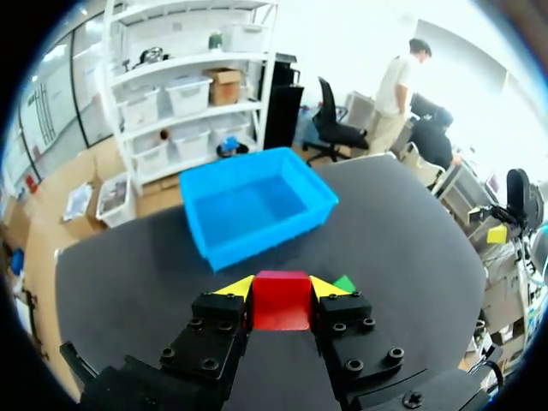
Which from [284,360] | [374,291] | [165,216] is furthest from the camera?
[165,216]

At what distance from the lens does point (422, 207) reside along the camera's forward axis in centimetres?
45.2

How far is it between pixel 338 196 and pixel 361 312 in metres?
0.364

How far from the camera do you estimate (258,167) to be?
361 millimetres

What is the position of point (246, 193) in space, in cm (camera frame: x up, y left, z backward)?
(3.2, 7.2, -35.9)

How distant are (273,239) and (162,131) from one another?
1.178 m

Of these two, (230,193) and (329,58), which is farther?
(329,58)

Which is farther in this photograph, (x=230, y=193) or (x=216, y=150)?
(x=216, y=150)

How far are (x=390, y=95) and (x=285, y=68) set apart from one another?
3.069 feet

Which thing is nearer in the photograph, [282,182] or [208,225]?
[208,225]

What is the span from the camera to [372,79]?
1.864 meters

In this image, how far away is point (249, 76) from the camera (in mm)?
1307

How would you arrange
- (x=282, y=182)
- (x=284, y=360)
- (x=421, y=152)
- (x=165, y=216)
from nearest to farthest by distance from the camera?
(x=284, y=360)
(x=165, y=216)
(x=282, y=182)
(x=421, y=152)

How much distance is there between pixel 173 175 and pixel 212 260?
1.383 metres

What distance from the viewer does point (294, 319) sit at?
0.090 m

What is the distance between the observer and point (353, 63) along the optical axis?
1623mm

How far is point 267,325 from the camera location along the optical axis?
0.292 ft

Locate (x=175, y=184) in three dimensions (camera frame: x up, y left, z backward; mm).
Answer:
(208, 882, -1301)

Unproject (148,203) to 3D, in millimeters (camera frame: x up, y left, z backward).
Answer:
(50, 1061, -1158)

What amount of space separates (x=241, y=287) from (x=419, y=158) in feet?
5.589

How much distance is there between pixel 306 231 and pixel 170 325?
0.280 m

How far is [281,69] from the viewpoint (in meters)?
1.274

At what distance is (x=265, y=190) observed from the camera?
1.227 ft
